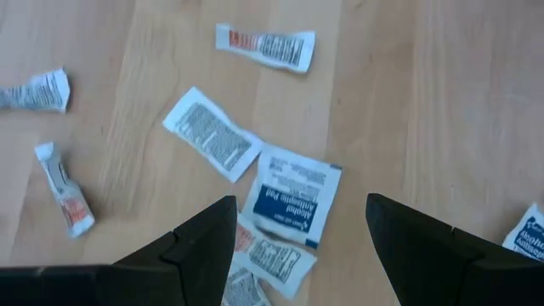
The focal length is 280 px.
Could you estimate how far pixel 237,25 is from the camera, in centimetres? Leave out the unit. 18.0
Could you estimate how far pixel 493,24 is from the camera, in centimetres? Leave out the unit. 16.8
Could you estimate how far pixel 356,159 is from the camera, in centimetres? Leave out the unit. 16.3
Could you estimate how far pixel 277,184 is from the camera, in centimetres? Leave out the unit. 16.3
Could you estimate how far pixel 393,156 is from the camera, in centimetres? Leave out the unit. 16.2
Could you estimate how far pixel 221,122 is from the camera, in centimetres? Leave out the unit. 17.2
